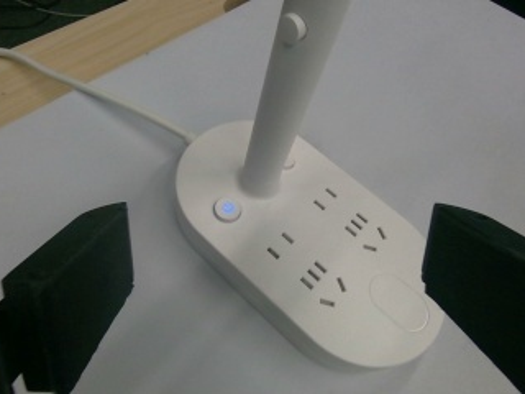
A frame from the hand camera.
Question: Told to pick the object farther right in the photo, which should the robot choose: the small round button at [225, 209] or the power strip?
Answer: the power strip

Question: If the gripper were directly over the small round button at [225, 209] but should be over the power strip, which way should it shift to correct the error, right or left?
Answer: right

